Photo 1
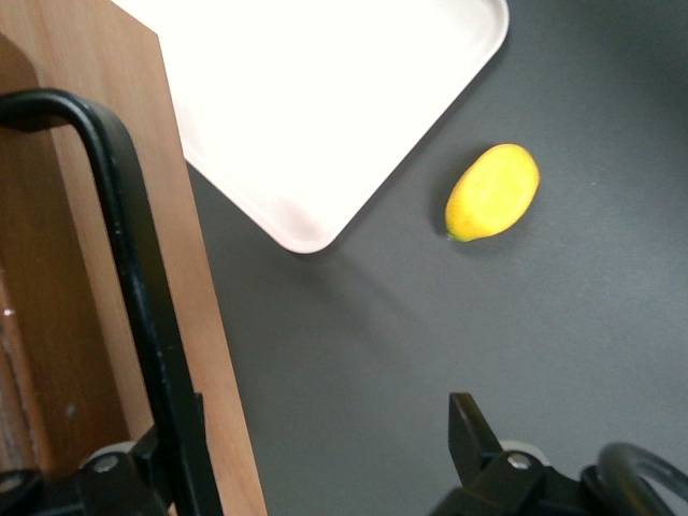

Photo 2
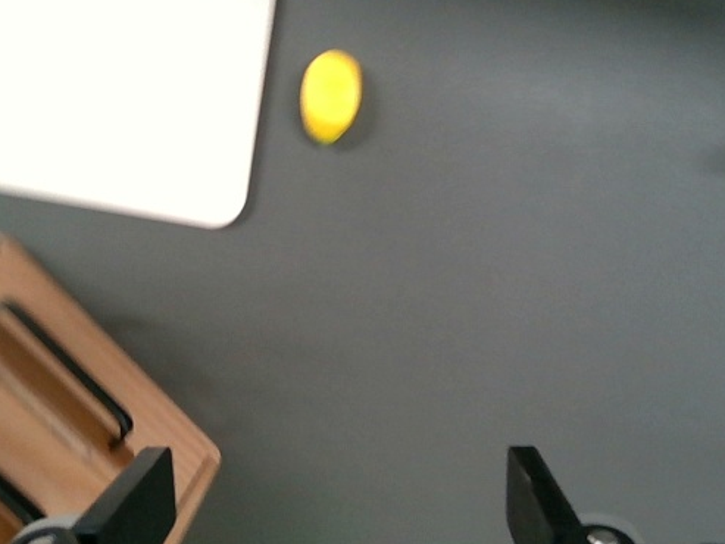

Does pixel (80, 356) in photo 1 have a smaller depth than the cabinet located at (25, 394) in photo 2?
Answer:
Yes
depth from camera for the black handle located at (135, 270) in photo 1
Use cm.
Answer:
10.6
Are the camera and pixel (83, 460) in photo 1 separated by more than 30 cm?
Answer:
No
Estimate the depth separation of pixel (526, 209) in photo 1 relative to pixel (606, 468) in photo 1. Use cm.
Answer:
26.5
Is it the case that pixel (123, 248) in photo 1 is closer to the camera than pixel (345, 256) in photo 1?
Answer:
Yes
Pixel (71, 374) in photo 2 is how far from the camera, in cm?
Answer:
52.5
